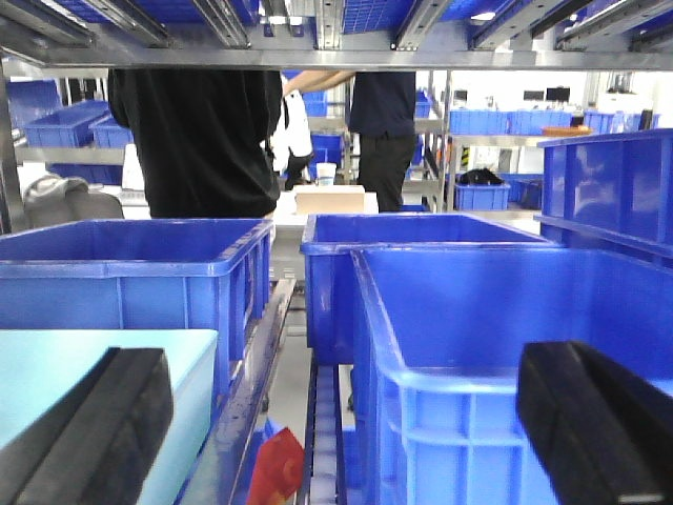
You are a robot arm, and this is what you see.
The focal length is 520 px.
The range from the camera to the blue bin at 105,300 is 0.590 meters.
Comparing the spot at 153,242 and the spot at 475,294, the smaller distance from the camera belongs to the spot at 475,294.
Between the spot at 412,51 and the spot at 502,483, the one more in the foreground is the spot at 502,483.
